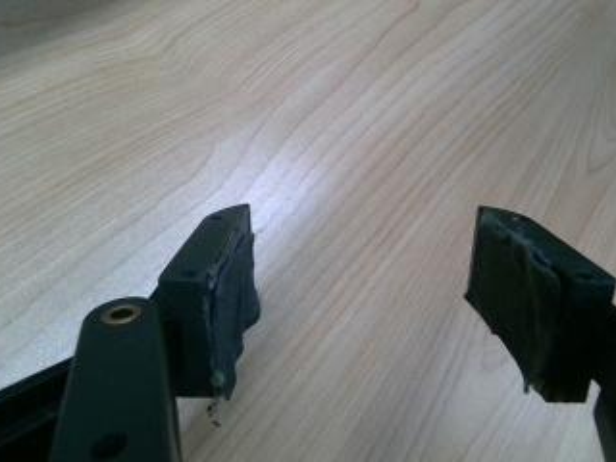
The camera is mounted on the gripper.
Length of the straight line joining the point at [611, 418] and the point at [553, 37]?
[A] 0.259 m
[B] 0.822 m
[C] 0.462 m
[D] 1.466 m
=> A
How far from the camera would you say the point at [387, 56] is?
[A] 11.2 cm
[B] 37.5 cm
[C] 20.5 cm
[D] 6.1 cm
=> C
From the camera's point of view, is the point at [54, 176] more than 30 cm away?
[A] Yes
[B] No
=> B
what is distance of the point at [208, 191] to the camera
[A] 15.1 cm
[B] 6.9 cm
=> A
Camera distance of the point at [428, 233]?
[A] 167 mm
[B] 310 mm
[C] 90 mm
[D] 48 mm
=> A
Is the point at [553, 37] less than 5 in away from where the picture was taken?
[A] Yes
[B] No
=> B
